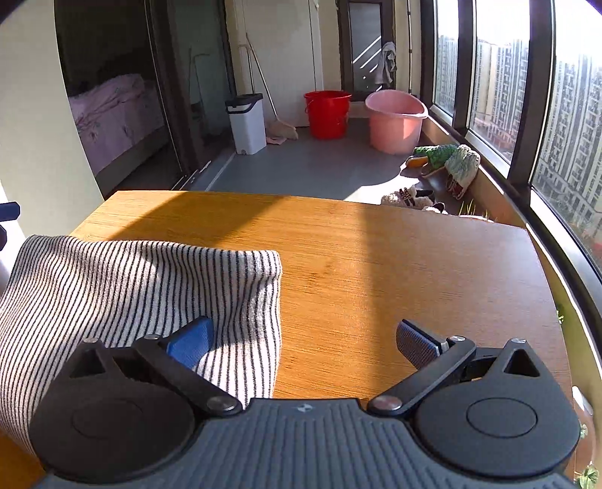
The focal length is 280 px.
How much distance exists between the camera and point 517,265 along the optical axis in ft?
0.671

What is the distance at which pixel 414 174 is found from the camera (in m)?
1.416

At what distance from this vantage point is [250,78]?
5.707 feet

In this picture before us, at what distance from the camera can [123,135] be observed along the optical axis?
4.798ft

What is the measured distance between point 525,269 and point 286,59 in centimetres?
214.3

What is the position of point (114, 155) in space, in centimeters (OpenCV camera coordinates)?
(-125.8, -64.9, 142.6)

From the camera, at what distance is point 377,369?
15.7 centimetres

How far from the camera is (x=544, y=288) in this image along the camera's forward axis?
18.2 cm

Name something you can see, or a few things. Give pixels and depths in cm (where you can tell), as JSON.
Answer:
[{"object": "striped cloth", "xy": [131, 285]}, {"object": "wooden table", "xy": [376, 263], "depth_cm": 22.3}]

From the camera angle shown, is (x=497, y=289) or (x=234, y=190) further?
(x=234, y=190)

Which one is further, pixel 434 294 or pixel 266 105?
pixel 266 105

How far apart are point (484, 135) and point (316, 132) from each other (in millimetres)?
1152

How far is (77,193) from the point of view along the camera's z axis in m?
0.608

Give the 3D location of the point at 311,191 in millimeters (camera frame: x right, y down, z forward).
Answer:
(25, -316, 1372)

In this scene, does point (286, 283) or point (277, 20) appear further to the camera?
point (277, 20)

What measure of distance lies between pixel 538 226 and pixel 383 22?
1.828 m

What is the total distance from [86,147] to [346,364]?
5.910 ft

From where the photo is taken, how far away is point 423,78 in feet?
5.618
